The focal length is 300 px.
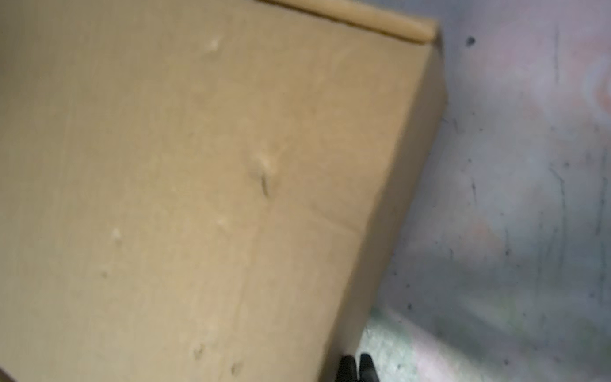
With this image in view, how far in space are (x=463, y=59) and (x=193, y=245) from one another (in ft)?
0.345

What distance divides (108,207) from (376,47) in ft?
0.297

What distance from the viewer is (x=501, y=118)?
3.75 inches

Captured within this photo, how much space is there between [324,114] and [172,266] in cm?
6.0

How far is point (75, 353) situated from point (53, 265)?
28 mm

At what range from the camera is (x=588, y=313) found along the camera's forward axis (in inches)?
3.35

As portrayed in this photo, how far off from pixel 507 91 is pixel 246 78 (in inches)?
3.35

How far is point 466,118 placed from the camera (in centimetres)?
10.0

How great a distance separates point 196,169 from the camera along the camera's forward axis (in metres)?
0.088

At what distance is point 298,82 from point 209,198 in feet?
0.124

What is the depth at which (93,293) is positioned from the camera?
10.6 centimetres

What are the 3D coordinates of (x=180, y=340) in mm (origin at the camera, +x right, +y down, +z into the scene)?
(-35, 40, 92)

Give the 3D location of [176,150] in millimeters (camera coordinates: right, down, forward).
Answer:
(-35, -10, 91)

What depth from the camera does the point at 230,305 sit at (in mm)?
84

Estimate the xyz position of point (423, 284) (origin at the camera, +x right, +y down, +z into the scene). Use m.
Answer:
(0.046, 0.034, 0.109)

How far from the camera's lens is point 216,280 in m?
0.086

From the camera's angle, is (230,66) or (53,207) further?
(53,207)

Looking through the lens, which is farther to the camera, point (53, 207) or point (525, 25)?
point (53, 207)

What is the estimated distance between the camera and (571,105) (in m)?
0.086

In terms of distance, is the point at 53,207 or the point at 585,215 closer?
the point at 585,215

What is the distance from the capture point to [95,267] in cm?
10.6
